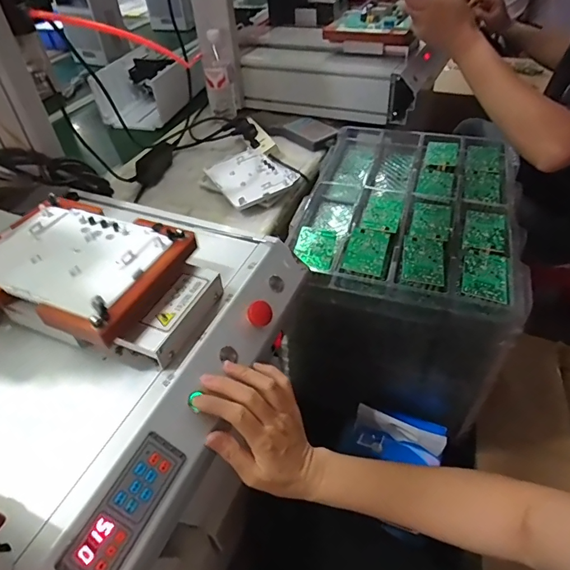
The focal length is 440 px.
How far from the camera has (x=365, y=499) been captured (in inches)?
17.58

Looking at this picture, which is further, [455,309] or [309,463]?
[455,309]

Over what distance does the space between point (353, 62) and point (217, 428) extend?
2.872 feet

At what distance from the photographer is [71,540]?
0.33 metres

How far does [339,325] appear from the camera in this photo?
2.291ft

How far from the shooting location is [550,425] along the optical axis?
2.735 ft

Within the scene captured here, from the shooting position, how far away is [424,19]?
748 millimetres

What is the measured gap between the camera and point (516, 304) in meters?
0.58

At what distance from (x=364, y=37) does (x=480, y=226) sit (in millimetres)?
552

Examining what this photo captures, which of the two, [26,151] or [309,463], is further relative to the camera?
[26,151]

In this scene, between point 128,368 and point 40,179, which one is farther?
point 40,179

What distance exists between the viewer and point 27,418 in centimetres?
40.6

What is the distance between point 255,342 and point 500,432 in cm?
59.2

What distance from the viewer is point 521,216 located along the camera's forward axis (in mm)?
1038

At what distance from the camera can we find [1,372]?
1.454ft

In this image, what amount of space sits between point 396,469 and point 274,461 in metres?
0.13

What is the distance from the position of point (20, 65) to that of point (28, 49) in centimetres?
4.0

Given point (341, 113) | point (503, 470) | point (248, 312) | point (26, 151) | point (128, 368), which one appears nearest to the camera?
point (128, 368)

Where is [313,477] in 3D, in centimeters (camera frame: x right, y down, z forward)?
(2.9, 19.9, 45.1)

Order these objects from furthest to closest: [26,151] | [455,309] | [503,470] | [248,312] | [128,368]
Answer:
1. [503,470]
2. [26,151]
3. [455,309]
4. [248,312]
5. [128,368]

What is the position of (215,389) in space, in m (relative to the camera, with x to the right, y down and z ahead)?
(-0.068, 0.104, 0.431)

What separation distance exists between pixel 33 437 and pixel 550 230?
1.11 meters

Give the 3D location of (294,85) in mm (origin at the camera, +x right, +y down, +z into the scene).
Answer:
(24, -484, 1060)
